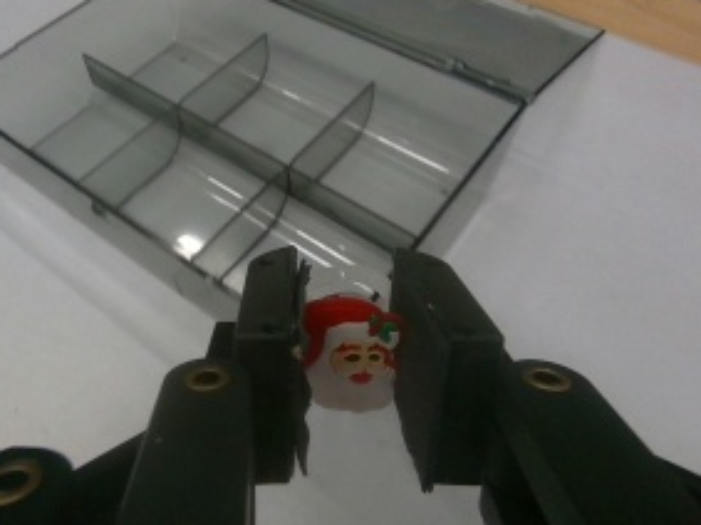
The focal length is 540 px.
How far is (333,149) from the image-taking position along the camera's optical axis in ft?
0.75

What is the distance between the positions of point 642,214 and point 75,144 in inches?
9.72

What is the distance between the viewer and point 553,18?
1.000ft

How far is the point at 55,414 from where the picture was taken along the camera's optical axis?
0.563ft

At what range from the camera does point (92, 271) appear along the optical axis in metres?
0.20

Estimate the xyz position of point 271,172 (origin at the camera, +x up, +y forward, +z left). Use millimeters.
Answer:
(36, 214, 32)

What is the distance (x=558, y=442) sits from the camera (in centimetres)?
6.3

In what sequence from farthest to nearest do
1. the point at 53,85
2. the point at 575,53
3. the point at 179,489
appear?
1. the point at 575,53
2. the point at 53,85
3. the point at 179,489

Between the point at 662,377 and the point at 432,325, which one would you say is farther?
the point at 662,377

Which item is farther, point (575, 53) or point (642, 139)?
point (575, 53)

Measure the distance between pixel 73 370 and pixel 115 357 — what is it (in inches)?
0.59

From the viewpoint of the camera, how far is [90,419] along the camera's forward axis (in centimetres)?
17.2

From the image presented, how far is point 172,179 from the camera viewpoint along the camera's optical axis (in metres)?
0.23

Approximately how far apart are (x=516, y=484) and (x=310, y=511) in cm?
10.8

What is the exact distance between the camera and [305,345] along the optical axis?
3.49 inches

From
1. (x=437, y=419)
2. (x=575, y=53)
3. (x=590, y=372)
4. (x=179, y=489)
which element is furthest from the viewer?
(x=575, y=53)

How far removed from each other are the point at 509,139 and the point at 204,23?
172 mm

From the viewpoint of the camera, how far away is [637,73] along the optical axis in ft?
0.93

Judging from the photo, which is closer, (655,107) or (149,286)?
(149,286)

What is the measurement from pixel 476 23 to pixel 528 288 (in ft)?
0.54

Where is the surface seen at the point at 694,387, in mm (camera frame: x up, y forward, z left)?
(-42, 194, -115)

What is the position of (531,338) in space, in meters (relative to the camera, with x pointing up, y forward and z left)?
(-0.027, 0.200, -0.064)
